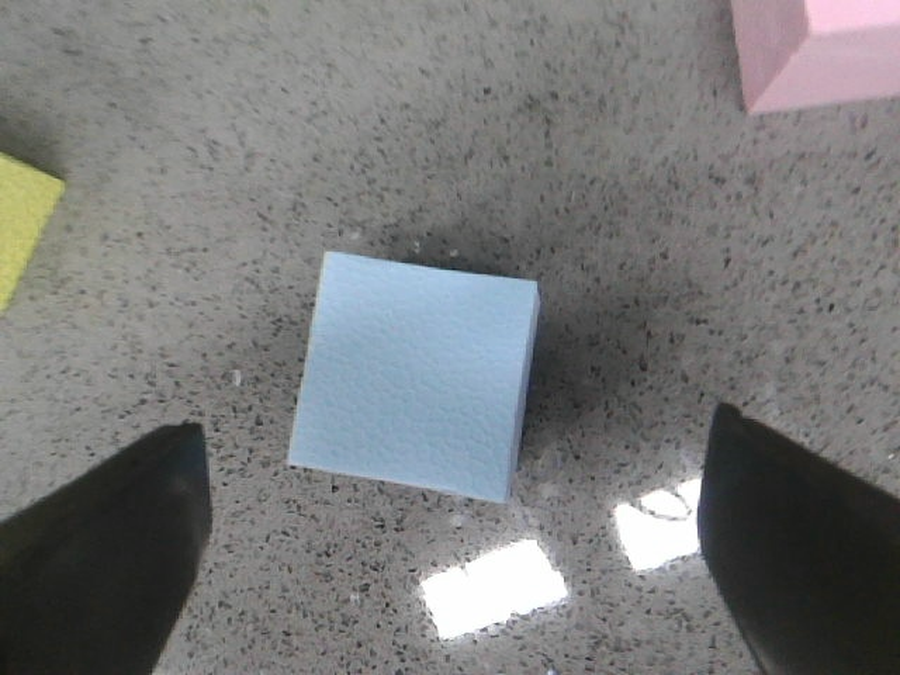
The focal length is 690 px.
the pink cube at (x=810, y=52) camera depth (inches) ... 7.6
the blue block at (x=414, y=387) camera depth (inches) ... 7.2
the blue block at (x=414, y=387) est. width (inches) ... 2.4
